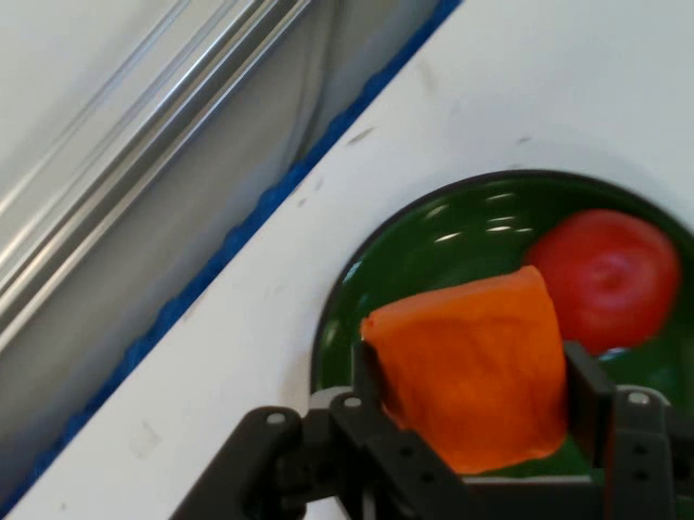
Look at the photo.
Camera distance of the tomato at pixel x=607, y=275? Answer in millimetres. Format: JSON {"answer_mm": 305}
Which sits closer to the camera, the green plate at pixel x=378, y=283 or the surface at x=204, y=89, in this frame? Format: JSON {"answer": "green plate at pixel x=378, y=283"}
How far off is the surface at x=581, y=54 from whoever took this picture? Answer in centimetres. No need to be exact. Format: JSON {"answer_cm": 39}
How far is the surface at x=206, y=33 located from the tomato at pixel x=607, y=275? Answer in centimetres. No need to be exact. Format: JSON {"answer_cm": 33}
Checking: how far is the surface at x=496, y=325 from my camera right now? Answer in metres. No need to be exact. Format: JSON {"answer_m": 0.16}
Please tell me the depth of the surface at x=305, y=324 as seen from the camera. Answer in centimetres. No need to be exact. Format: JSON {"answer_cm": 40}
